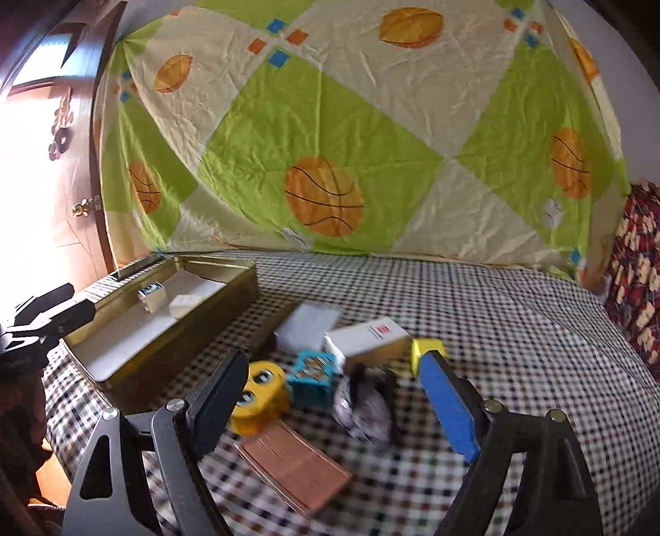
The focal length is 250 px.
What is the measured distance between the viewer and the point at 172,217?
21.65 inches

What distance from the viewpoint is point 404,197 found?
1.412 ft

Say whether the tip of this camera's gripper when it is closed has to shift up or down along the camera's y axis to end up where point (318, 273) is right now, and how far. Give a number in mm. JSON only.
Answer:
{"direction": "up", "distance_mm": 56}

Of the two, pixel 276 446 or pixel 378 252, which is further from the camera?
pixel 378 252

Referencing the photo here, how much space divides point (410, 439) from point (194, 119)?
0.67 m

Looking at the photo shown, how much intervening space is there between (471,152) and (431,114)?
0.10 meters

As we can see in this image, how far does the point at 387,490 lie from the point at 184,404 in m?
0.14

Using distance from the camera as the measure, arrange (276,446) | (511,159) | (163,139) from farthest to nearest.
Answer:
1. (163,139)
2. (511,159)
3. (276,446)

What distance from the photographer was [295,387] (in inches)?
7.56

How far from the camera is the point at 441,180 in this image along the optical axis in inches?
15.83

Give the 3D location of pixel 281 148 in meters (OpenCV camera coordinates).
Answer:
(-0.100, -0.259, 0.429)

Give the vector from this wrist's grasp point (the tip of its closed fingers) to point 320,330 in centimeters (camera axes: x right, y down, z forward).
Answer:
(-1.4, 1.3, 13.9)

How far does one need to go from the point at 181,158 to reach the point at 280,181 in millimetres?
282

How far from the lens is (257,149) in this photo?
1.429ft

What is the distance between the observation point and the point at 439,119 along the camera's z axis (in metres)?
0.35

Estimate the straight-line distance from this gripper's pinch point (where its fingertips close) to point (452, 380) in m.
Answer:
0.06

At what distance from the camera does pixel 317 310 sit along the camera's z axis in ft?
0.99

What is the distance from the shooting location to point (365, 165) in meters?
0.42

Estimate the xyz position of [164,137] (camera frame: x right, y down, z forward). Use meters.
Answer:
(-0.427, -0.372, 0.455)

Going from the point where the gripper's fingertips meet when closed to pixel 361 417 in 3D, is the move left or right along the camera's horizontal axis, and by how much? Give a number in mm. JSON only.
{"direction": "right", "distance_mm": 19}

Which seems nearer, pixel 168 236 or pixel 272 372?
pixel 272 372

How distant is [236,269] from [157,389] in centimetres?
23.6

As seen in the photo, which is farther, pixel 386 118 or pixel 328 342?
pixel 386 118

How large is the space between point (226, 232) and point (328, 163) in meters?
0.29

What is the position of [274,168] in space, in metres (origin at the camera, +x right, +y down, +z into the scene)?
(-0.115, -0.226, 0.448)

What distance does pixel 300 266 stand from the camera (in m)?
0.48

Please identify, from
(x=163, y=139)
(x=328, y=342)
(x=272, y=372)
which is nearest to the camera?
(x=272, y=372)
